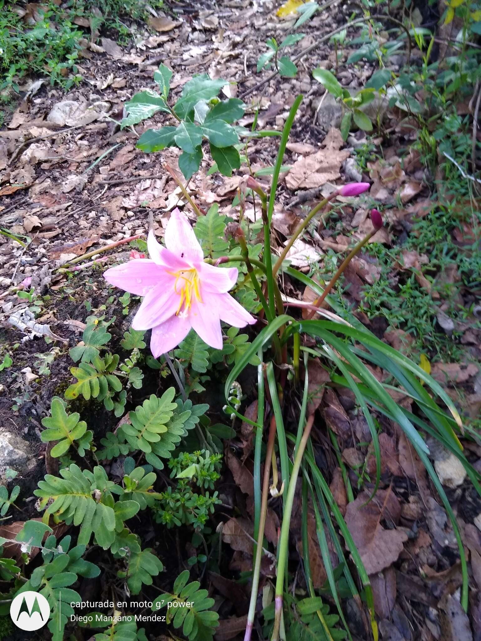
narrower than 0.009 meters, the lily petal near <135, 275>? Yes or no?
No
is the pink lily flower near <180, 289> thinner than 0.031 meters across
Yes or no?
No
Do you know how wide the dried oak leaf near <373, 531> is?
My estimate is 0.033 meters.
